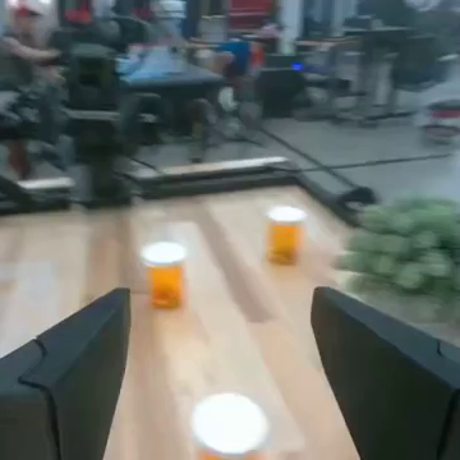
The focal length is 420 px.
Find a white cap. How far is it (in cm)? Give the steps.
Position in the image: (230, 426)
Endpoints: (192, 425), (267, 425)
Apparent span = 267 - 192 = 75 px
Real span ≈ 4.8 cm
Distance from the camera = focal length * real span / apparent span = 420 * 4.8 / 75 = 26.9 cm
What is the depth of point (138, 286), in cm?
51.8
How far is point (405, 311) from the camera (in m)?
0.373
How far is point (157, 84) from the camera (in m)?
1.203
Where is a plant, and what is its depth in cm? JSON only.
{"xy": [435, 256], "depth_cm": 33.7}
